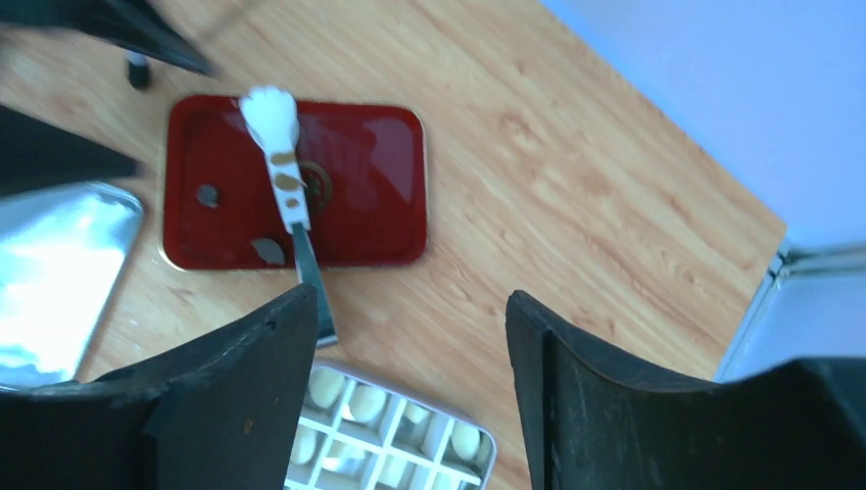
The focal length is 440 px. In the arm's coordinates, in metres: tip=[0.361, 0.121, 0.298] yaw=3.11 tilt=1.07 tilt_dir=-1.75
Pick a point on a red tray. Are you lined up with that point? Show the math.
Red tray: pixel (362, 140)
Going straight down, the gripper lands at: (350, 312)
Offset right in the picture ≈ 0.007 m
Offset up in the picture ≈ 0.173 m
Picture right, in the arm's axes = (cos(yaw), sin(yaw)) = (cos(3.11), sin(3.11)) = (-1.000, 0.032)
Picture up, in the arm's axes = (-sin(yaw), cos(yaw)) = (-0.032, -1.000)
Move = offset right * picture right + offset up * picture up = 0.007 * (-1.000, 0.032) + 0.173 * (-0.032, -1.000) = (-0.013, -0.173) m
New position = tip + move = (0.361, 0.121) + (-0.013, -0.173) = (0.348, -0.052) m
Length of the move = sqrt((-0.013)^2 + (-0.173)^2) = 0.173 m
Lined up (within 0.02 m)? 0.173 >= 0.02, so no
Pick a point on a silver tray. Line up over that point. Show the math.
Silver tray: pixel (70, 225)
Going straight down, the gripper lands at: (350, 312)
Offset right in the picture ≈ -0.241 m
Offset up in the picture ≈ 0.074 m
Picture right, in the arm's axes = (cos(yaw), sin(yaw)) = (cos(3.11), sin(3.11)) = (-1.000, 0.032)
Picture up, in the arm's axes = (-sin(yaw), cos(yaw)) = (-0.032, -1.000)
Move = offset right * picture right + offset up * picture up = -0.241 * (-1.000, 0.032) + 0.074 * (-0.032, -1.000) = (0.239, -0.082) m
New position = tip + move = (0.361, 0.121) + (0.239, -0.082) = (0.600, 0.039) m
Length of the move = sqrt(0.239^2 + (-0.082)^2) = 0.253 m
Already lined up (within 0.02 m)? 0.253 >= 0.02, so no
